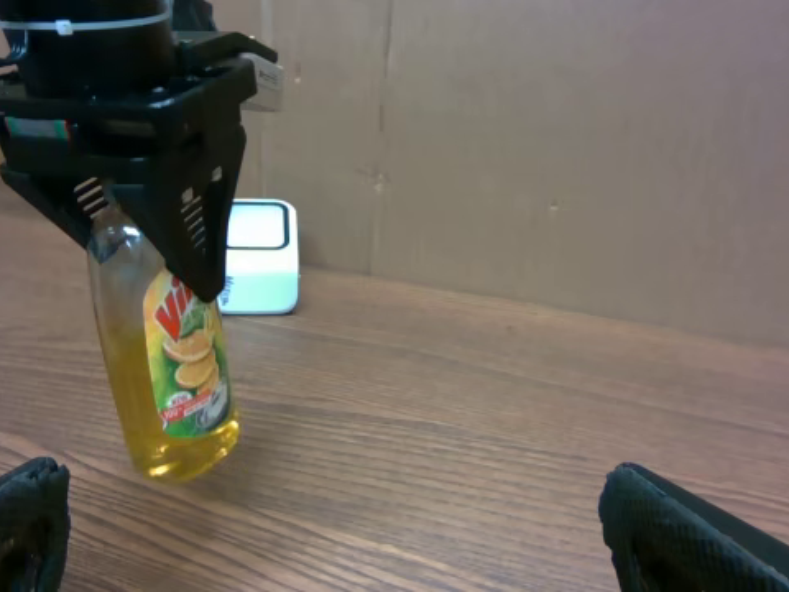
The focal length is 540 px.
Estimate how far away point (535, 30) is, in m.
0.509
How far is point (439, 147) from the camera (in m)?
0.578
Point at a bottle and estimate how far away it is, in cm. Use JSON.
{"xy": [161, 334], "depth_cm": 23.9}
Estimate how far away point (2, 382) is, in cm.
42.3
